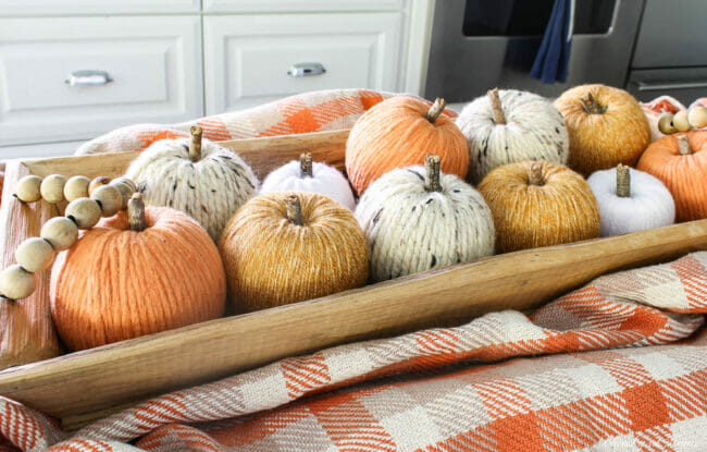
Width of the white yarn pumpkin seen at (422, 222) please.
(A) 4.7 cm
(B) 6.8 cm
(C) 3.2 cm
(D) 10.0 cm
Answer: D
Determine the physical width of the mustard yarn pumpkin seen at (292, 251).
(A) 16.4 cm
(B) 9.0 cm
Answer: B
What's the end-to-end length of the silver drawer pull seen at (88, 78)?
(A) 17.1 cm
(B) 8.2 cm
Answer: B
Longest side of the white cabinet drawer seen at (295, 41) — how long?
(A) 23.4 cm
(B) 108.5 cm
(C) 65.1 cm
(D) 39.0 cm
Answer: D
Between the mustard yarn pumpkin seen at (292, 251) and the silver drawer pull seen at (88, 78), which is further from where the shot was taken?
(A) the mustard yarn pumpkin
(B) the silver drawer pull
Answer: B
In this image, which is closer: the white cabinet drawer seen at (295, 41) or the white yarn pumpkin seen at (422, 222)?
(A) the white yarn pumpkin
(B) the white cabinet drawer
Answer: A
